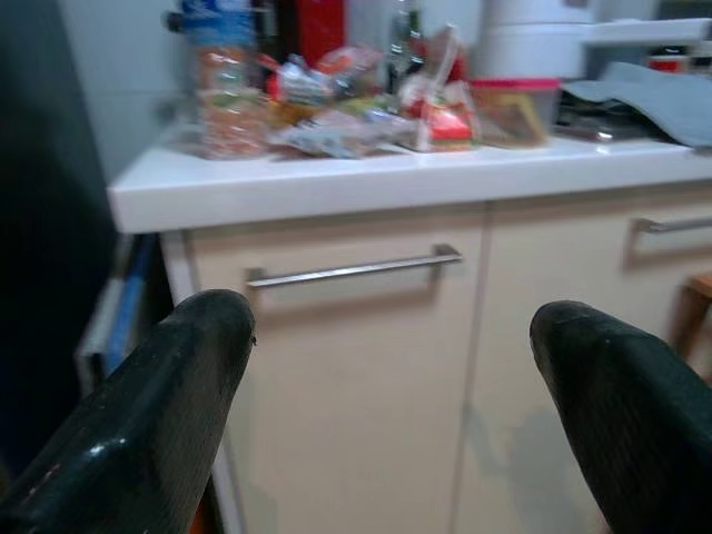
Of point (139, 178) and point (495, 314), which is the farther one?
point (495, 314)

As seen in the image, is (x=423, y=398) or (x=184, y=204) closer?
(x=184, y=204)

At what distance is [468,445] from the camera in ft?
1.975

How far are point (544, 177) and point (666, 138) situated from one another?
18.7 centimetres

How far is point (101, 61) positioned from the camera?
0.845m

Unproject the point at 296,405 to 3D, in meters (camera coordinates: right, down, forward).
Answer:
(-0.067, 0.150, 0.493)

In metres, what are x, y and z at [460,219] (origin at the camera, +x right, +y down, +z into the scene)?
(0.098, -0.045, 0.443)

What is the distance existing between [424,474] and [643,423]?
59.9 cm

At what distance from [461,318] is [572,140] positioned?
23.5 cm

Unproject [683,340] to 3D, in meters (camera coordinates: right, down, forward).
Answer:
(0.419, 0.097, 0.586)

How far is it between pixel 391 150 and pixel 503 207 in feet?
0.407

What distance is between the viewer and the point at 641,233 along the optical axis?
51.2 cm

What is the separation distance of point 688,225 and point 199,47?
0.544m

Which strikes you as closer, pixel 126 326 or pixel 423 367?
pixel 126 326

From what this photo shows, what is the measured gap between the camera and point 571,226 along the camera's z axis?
0.483 meters

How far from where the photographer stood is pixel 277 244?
404mm

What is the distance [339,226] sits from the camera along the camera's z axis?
1.350 ft

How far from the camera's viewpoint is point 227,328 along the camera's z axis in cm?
8.7

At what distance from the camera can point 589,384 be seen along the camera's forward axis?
0.256 feet

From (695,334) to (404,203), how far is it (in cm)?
44.9

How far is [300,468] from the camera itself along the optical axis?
53.9cm

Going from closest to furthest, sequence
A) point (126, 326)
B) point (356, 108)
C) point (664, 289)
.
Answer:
point (126, 326)
point (356, 108)
point (664, 289)

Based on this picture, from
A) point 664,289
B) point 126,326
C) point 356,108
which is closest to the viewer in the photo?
point 126,326
